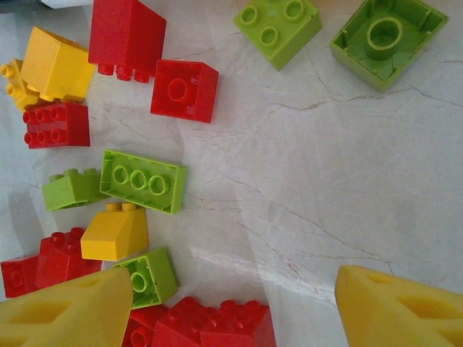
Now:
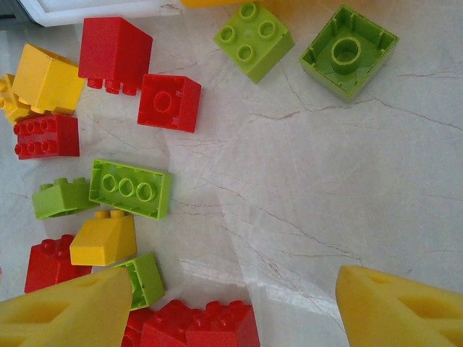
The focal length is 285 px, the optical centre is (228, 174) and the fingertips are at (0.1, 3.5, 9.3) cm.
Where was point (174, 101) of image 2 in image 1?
[190, 89]
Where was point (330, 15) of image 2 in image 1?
out of view
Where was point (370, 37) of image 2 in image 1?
[413, 17]
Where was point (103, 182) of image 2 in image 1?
[114, 174]
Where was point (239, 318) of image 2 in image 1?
[255, 320]
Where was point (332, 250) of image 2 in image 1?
[357, 252]
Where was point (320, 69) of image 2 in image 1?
[353, 54]
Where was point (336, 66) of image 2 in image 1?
[370, 51]
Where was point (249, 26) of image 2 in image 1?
[274, 6]
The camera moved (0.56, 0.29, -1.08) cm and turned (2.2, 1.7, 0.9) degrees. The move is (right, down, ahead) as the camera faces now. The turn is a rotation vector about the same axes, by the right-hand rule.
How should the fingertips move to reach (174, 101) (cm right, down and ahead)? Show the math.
Same point in image 1: (190, 89)
Lens distortion: small
Corrected for the turn = (190, 89) rotated by (-2.2, -1.7, -0.9) degrees = (181, 101)
Shift in x = 181 - 174 = 7 px, too small to triangulate
Depth by eye ≈ 17.1 cm
Right of the camera = (x - centre x) * depth / focal length = (174 - 228) * 17.1 / 285 = -3.2 cm
Down from the camera = (y - centre y) * depth / focal length = (101 - 174) * 17.1 / 285 = -4.4 cm
Offset = (right, down, depth) - fingertips = (-3.2, -4.4, 17.1) - (0.1, 3.5, 9.3) = (-3.3, -7.9, 7.8) cm
Between the fingers? no
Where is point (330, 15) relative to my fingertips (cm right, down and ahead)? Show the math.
Same point in image 1: out of view, so can't triangulate
Depth by eye ≈ 15.6 cm
Right of the camera ≈ 5.7 cm
Down from the camera ≈ -8.8 cm
Offset = (right, down, depth) - fingertips = (5.7, -8.8, 15.6) - (0.1, 3.5, 9.3) = (5.6, -12.3, 6.3) cm
Between the fingers? no
